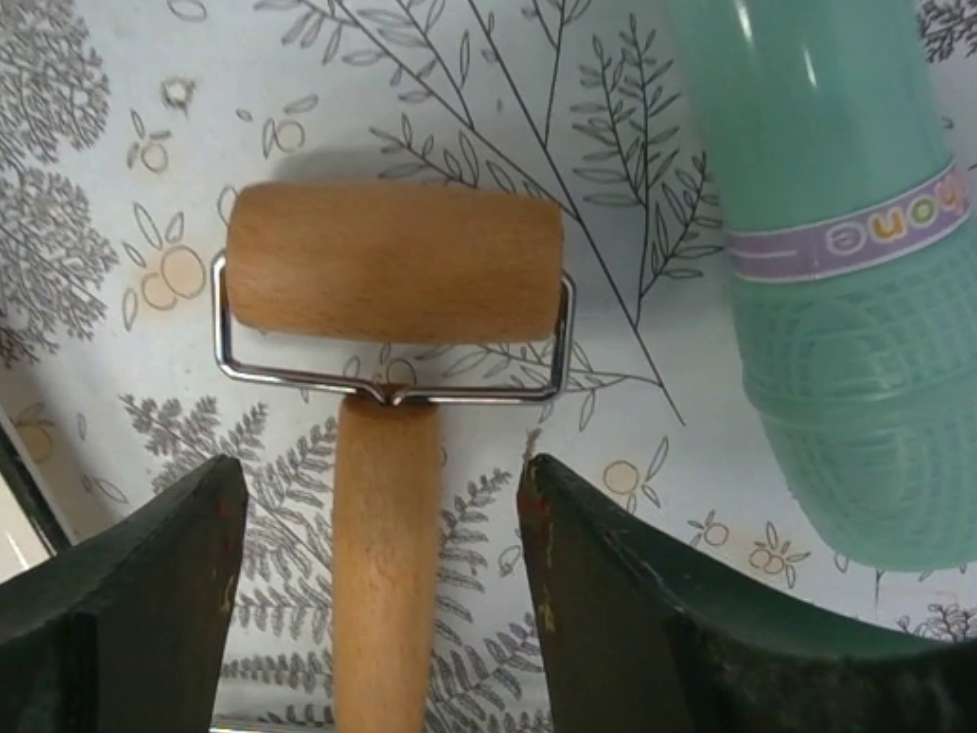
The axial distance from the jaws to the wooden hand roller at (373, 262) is 27 mm.
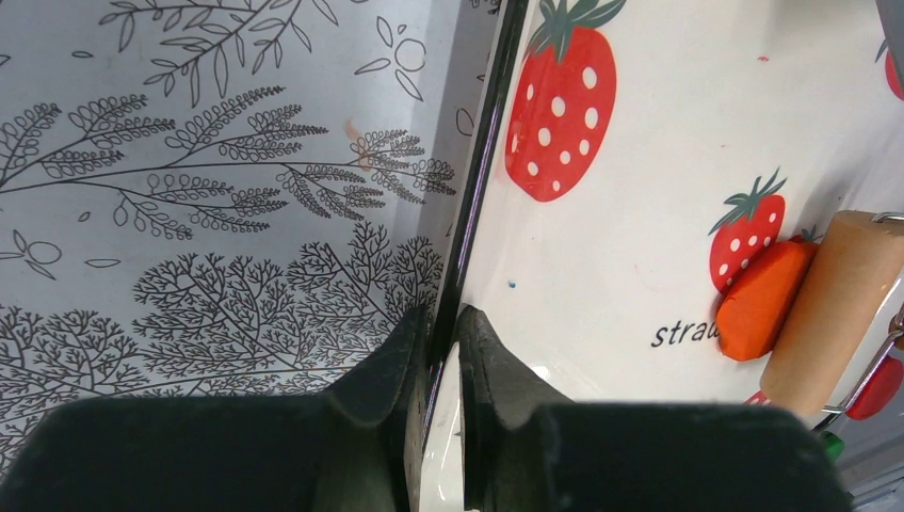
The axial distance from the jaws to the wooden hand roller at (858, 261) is 52 mm.
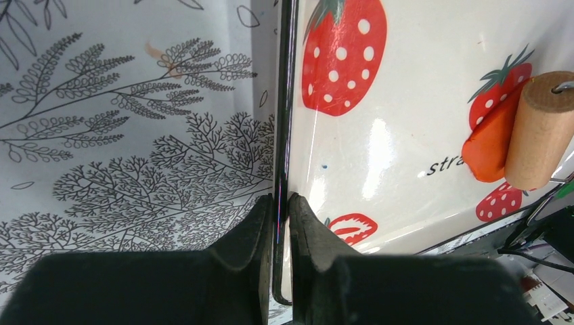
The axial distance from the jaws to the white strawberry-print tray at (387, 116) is 37 mm.
